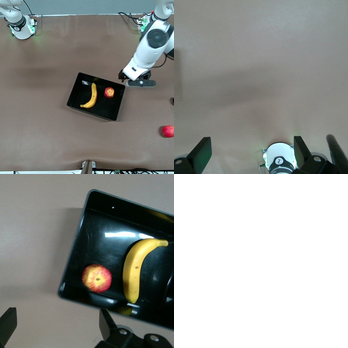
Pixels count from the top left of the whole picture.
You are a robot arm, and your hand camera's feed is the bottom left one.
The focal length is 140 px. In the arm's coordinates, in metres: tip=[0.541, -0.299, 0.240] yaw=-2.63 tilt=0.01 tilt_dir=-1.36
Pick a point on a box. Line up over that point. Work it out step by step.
Box: pixel (74, 257)
Going straight down, the gripper lands at: (62, 285)
Gap right in the image ≈ 0.035 m
Gap up in the image ≈ 0.056 m
Image right, in the arm's axes = (cos(yaw), sin(yaw)) = (cos(-2.63), sin(-2.63)) = (-0.872, -0.490)
Image up, in the arm's axes = (-sin(yaw), cos(yaw)) = (0.490, -0.872)
Move = gap right · image right + gap up · image up = 0.035 · (-0.872, -0.490) + 0.056 · (0.490, -0.872) = (-0.003, -0.066) m
Goal = tip + move = (0.541, -0.299) + (-0.003, -0.066) = (0.538, -0.365) m
Distance to move = √((-0.003)² + (-0.066)²) = 0.066 m
Already lined up (within 0.02 m)? 0.066 ≥ 0.02, so no
